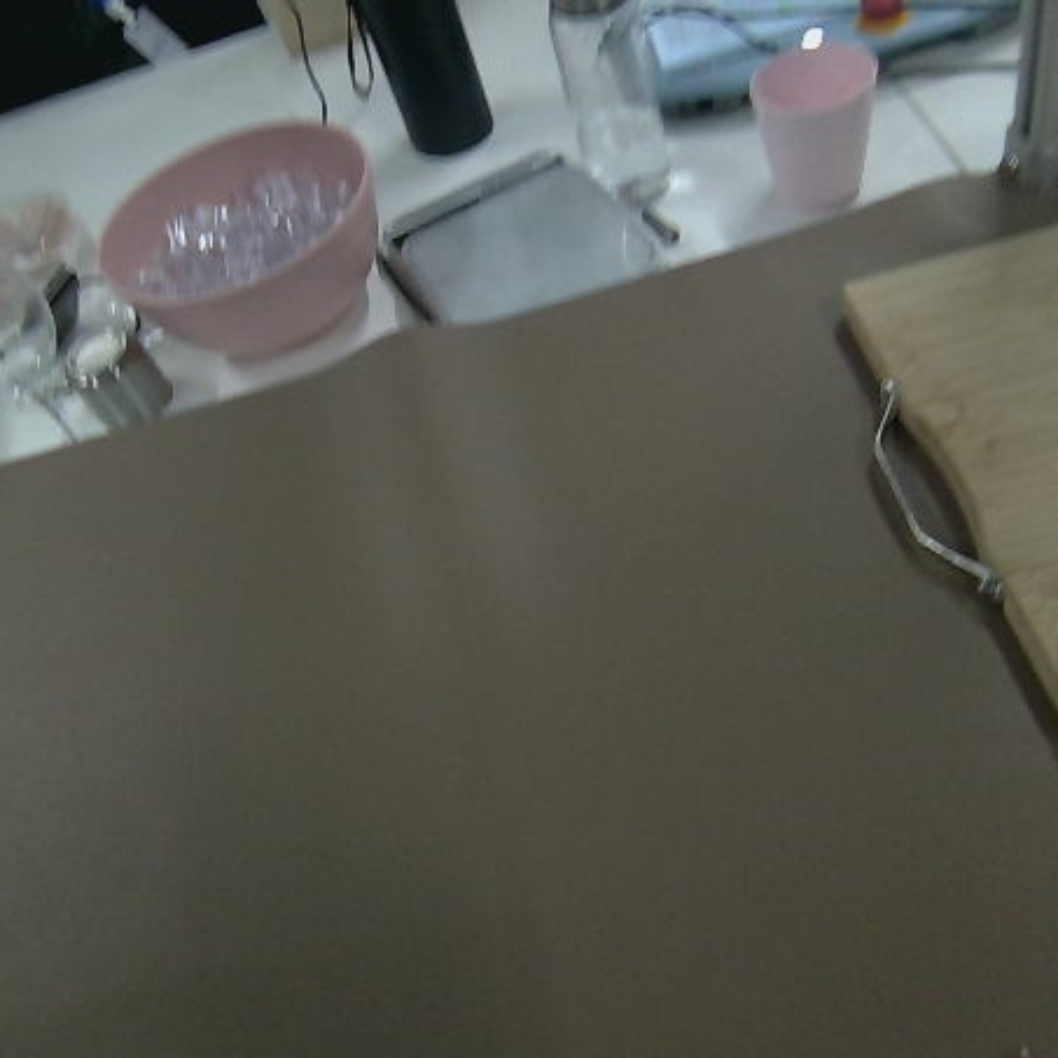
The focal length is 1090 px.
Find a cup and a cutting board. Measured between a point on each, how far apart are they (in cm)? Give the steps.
Cup: pixel (813, 92), depth ≈ 67.8 cm
Cutting board: pixel (1038, 351), depth ≈ 44.5 cm
Gap across the image ≈ 20.9 cm
Depth gap = 67.8 − 44.5 = 23.3 cm
Total distance = √(gap across the image² + depth gap²) = √(20.9² + 23.3²) = 31.3 cm
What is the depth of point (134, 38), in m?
1.236
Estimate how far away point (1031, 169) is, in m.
0.510
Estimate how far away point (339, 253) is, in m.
0.685
